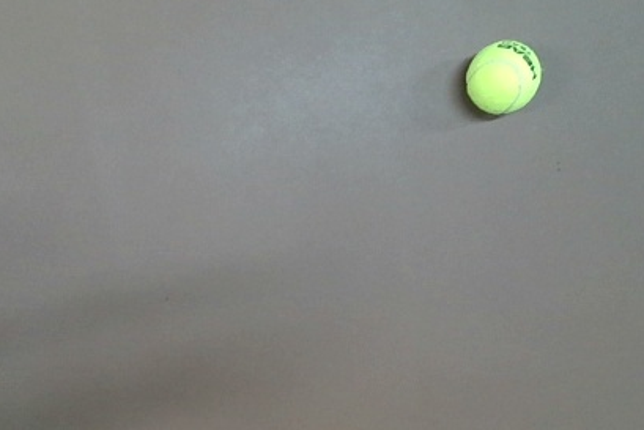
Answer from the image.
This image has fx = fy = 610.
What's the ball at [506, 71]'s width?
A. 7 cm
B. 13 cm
A. 7 cm
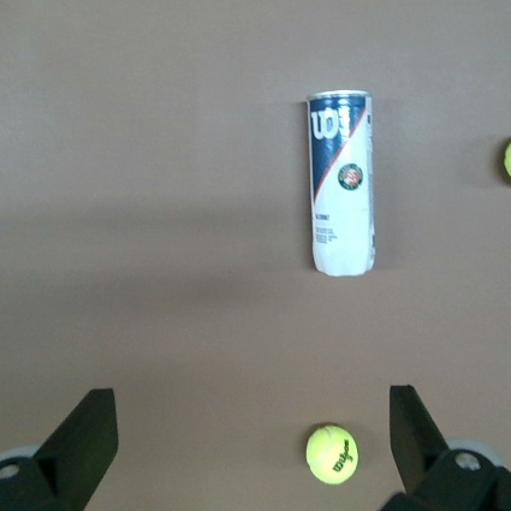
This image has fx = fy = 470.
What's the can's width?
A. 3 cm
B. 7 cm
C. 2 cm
B. 7 cm
